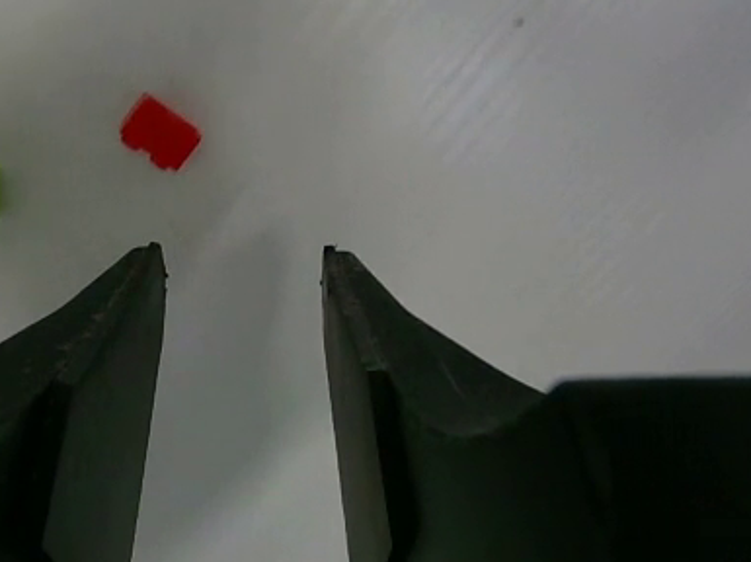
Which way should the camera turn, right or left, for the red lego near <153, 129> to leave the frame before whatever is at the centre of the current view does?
right
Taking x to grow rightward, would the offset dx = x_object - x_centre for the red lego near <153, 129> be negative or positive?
negative
